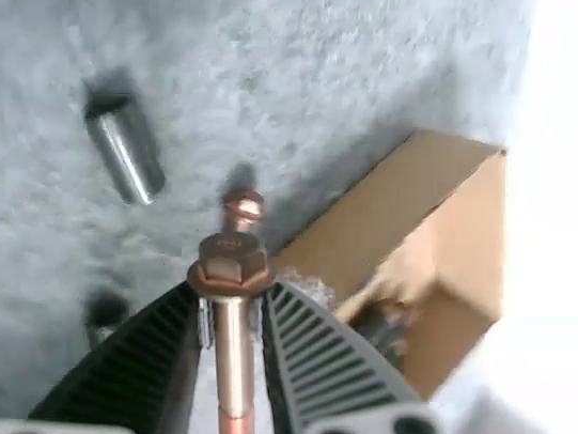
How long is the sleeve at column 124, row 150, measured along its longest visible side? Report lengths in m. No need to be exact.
0.05 meters
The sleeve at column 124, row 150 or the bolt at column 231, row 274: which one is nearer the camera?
The bolt
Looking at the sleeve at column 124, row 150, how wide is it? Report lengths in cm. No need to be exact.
2 centimeters
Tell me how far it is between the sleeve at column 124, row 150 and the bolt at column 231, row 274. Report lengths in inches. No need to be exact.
3 inches
